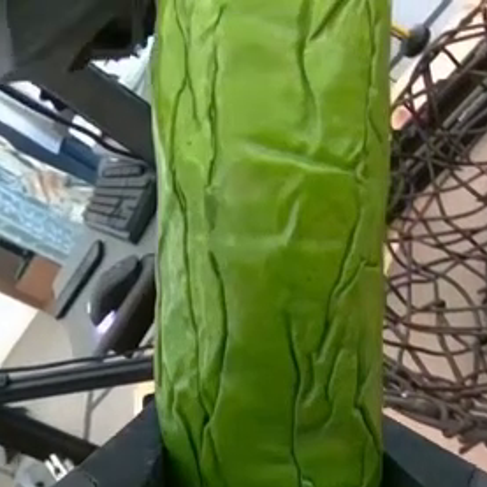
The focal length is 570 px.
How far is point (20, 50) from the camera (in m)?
0.137
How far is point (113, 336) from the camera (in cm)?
83.5
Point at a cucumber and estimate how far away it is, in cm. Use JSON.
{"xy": [271, 88], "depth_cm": 6.7}
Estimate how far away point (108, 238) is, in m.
1.074
